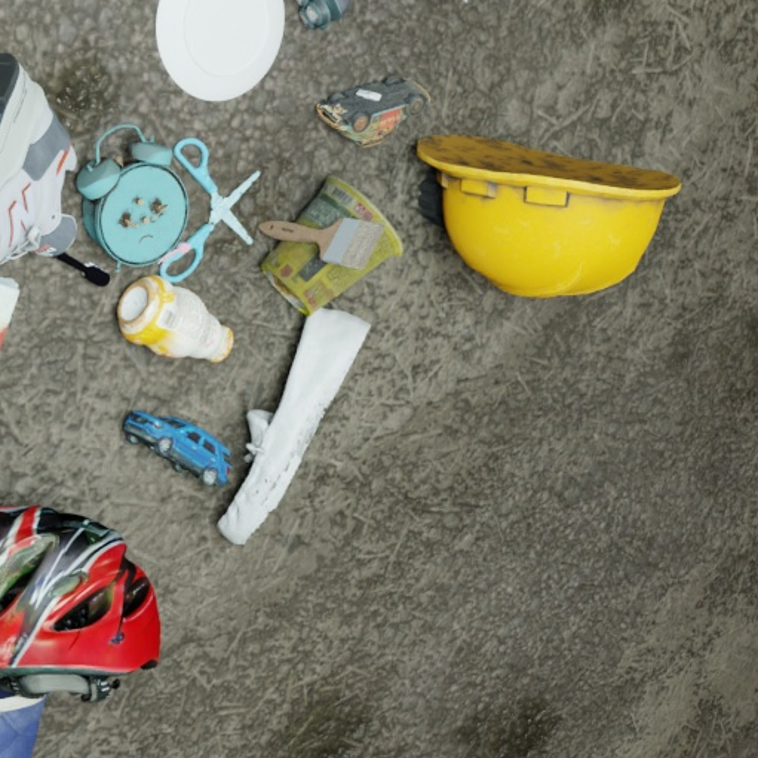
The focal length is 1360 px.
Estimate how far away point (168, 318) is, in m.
1.18
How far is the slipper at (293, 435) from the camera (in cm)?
130.5
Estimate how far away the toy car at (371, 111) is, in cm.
127.5
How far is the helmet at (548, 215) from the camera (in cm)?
128.3
